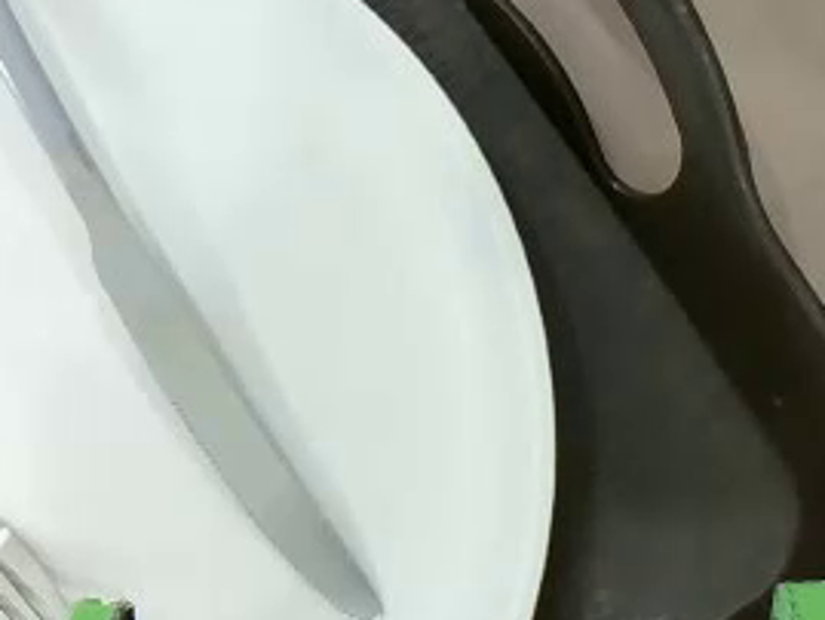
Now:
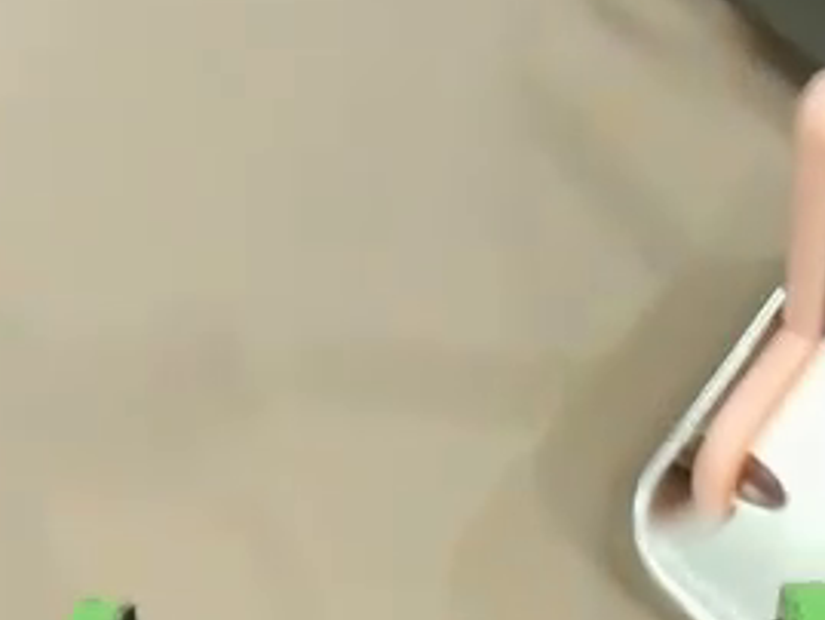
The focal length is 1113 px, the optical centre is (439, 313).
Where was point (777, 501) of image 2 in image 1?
out of view
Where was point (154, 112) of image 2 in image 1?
out of view
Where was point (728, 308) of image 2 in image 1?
out of view
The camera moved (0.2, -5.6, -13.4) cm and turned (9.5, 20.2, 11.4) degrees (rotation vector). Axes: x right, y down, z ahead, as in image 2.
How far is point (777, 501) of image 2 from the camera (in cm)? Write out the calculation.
Match in image 1: out of view, so can't triangulate
Depth ≈ 38.3 cm
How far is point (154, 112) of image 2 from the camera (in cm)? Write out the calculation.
Match in image 1: out of view, so can't triangulate
Depth ≈ 40.7 cm
